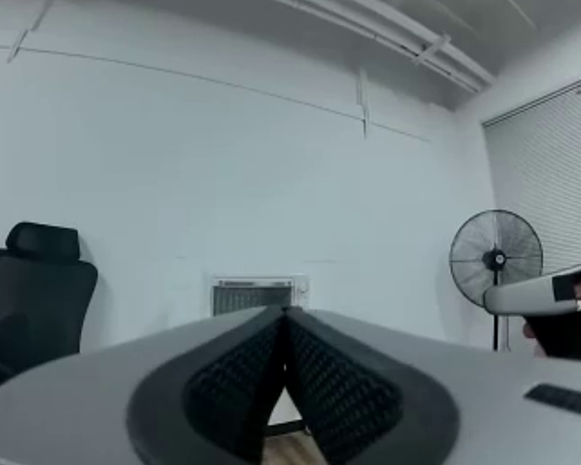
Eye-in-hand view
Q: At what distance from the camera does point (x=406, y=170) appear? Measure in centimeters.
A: around 218 cm
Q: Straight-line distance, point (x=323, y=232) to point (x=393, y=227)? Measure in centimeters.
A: around 65 cm
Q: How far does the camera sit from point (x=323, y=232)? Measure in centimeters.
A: around 178 cm
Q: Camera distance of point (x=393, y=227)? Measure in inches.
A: around 81 in
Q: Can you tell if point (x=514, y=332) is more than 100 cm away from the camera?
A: yes
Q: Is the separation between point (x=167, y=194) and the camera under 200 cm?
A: yes
